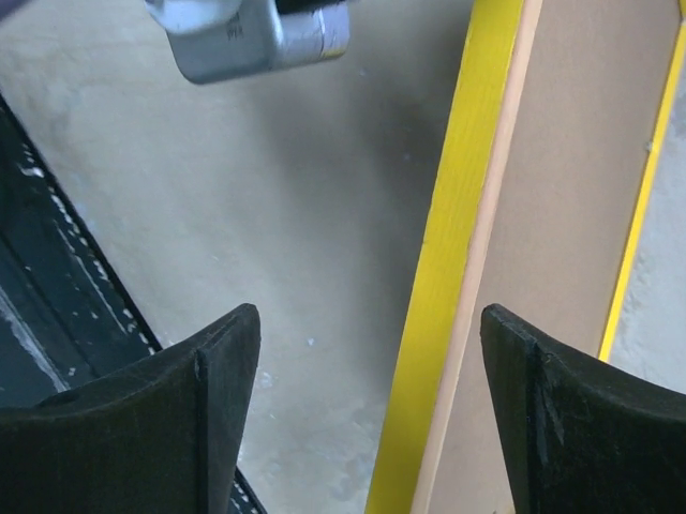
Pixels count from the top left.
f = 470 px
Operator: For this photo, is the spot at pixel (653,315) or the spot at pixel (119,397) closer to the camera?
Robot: spot at pixel (119,397)
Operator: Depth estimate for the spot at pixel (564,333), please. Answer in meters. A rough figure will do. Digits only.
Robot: 0.28
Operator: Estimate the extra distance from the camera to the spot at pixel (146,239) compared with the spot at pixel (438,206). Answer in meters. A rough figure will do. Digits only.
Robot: 0.18
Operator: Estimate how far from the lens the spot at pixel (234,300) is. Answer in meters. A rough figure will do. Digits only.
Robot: 0.36
